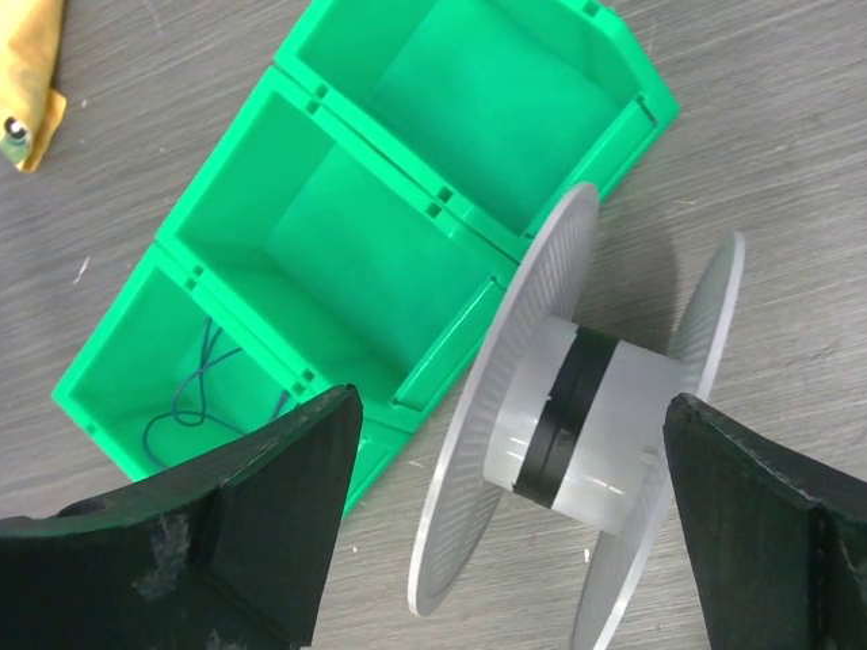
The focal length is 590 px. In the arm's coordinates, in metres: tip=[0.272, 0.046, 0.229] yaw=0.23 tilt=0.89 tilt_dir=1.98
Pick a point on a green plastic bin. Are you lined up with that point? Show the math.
Green plastic bin: pixel (505, 94)
Going straight down, the gripper lands at: (555, 379)
Error right in the image ≈ -0.051 m
Error up in the image ≈ 0.166 m
Image right, in the arm's axes = (cos(yaw), sin(yaw)) = (cos(0.23), sin(0.23)) = (0.974, 0.228)
Image up, in the arm's axes = (-sin(yaw), cos(yaw)) = (-0.228, 0.974)
Move = error right × image right + error up × image up = -0.051 × (0.974, 0.228) + 0.166 × (-0.228, 0.974) = (-0.088, 0.150) m
New position = tip + move = (0.272, 0.046) + (-0.088, 0.150) = (0.184, 0.196) m
Distance to move = √((-0.088)² + 0.150²) = 0.174 m
Lined up (within 0.02 m)? 0.174 ≥ 0.02, so no
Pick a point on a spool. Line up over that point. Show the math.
Spool: pixel (554, 439)
Going straight down, the gripper lands at: (555, 379)
Error right in the image ≈ 0.000 m
Error up in the image ≈ -0.023 m
Image right, in the arm's axes = (cos(yaw), sin(yaw)) = (cos(0.23), sin(0.23)) = (0.974, 0.228)
Image up, in the arm's axes = (-sin(yaw), cos(yaw)) = (-0.228, 0.974)
Move = error right × image right + error up × image up = 0.000 × (0.974, 0.228) + (-0.023) × (-0.228, 0.974) = (0.005, -0.022) m
New position = tip + move = (0.272, 0.046) + (0.005, -0.022) = (0.277, 0.024) m
Distance to move = √(0.005² + (-0.022)²) = 0.023 m
Lined up to begin with (within 0.02 m)? 0.023 ≥ 0.02, so no
